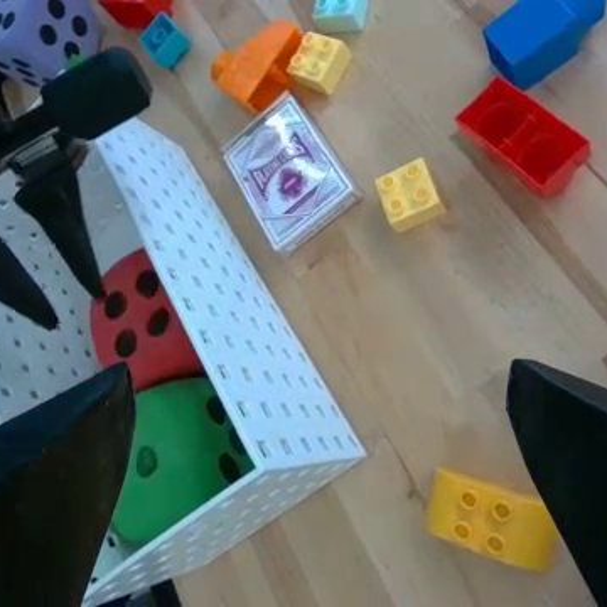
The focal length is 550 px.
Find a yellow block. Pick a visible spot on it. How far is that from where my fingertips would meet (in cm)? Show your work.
Where the fingertips would meet: pixel (335, 394), depth ~ 10.9 cm
Yellow block: pixel (496, 521), depth ~ 26.9 cm
Ahead = object depth - fingertip depth = 26.9 - 10.9 = 16.0 cm
Right of the fingertips ~ 9.5 cm
Down from the fingertips ~ 9.0 cm
Straight-line distance = sqrt(ahead**2 + right**2 + down**2) = sqrt(16.0**2 + 9.5**2 + 9.0**2) = 20.7 cm
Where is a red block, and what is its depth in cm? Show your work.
Pixel: (511, 125)
Edge pixels: (474, 100), (572, 175)
Size in pixels = sqrt((572 - 474)**2 + (175 - 100)**2) = 123 px
Physical size ~ 6.5 cm
Depth = focal length * physical size / size in pixels = 550 * 6.5 / 123 = 29.1 cm
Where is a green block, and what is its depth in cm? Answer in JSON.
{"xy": [189, 461], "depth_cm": 29.2}
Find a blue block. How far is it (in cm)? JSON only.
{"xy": [167, 42], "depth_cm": 45.2}
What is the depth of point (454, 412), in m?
0.306
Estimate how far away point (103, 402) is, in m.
0.089
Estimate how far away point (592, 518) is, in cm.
8.3
